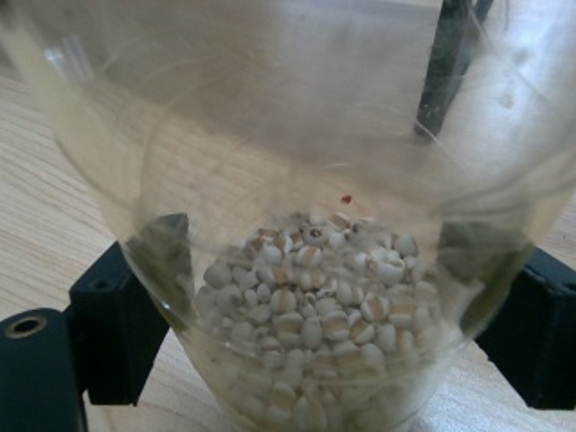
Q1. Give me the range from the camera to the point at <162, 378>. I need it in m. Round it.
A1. 0.14 m

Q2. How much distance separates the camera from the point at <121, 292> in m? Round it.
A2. 0.07 m

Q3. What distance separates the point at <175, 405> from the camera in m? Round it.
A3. 0.13 m

